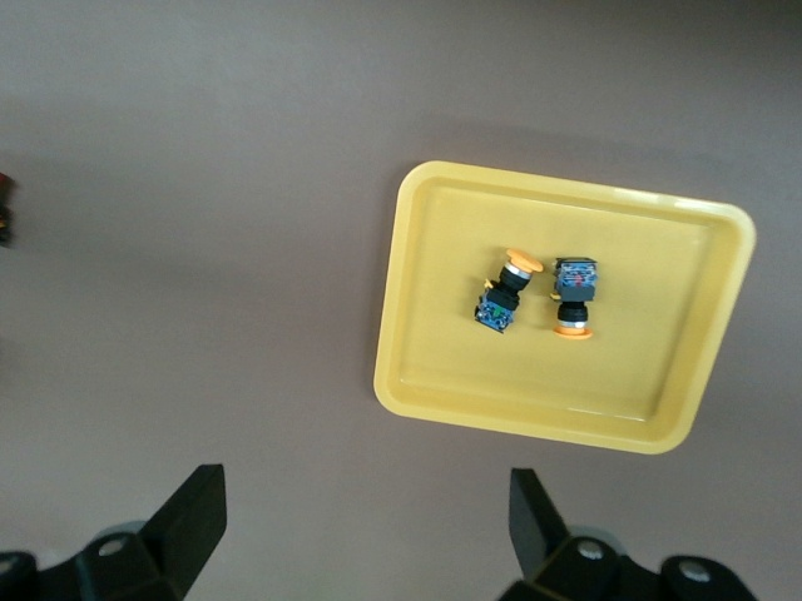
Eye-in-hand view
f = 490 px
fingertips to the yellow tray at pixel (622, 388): 434 mm
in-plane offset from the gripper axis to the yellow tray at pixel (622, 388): right: 249 mm, then down: 74 mm
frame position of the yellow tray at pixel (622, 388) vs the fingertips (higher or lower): higher
